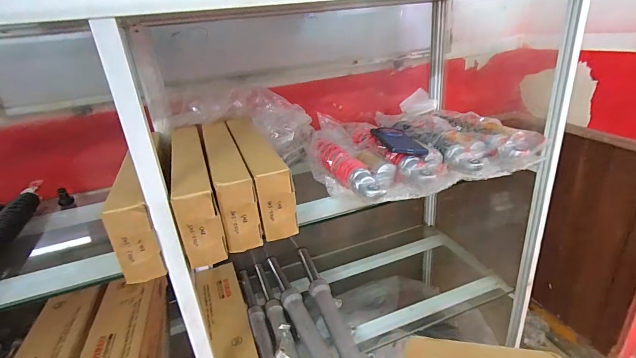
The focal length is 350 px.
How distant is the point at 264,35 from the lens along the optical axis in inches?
32.46

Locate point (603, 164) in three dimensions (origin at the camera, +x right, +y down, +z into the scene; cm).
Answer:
(78.8, -3.9, 95.2)

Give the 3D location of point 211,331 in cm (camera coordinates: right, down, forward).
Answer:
(-22.5, 32.1, 72.8)

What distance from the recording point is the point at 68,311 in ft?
2.270

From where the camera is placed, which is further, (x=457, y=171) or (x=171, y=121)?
(x=171, y=121)

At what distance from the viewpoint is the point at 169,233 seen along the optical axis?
0.464 meters

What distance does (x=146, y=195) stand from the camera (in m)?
0.431

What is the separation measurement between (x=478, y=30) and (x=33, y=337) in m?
1.445

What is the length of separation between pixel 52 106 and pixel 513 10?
133.2 centimetres

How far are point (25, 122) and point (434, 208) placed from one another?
3.638ft

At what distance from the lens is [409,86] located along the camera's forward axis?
40.76 inches

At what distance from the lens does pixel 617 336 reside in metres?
1.041

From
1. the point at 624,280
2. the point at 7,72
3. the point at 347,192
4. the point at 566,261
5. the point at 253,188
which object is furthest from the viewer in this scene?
the point at 566,261

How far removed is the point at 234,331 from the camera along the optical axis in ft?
2.393

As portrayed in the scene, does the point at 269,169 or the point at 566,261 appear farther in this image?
the point at 566,261

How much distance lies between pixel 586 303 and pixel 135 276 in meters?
1.296

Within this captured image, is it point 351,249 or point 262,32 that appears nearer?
point 262,32

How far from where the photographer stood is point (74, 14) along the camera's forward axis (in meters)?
0.377

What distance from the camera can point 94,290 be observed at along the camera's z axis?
2.420ft

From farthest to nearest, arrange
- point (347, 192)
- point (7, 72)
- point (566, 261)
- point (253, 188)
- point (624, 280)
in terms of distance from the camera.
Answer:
1. point (566, 261)
2. point (624, 280)
3. point (7, 72)
4. point (347, 192)
5. point (253, 188)

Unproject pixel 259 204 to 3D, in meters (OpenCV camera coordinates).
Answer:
(-0.084, 0.037, 0.502)

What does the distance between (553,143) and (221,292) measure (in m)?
0.788

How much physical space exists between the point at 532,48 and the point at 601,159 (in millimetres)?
431
